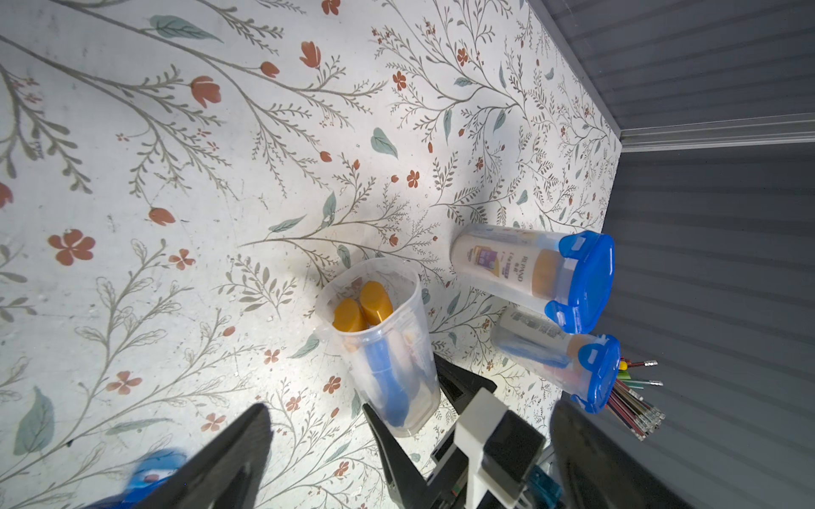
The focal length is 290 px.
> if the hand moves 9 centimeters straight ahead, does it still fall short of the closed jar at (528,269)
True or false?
True.
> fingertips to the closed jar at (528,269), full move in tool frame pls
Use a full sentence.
The hand-frame displacement from the fingertips to the closed jar at (528,269) is 114 millimeters right, 43 millimeters down and 168 millimeters forward.
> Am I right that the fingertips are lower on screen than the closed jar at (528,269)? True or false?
True.
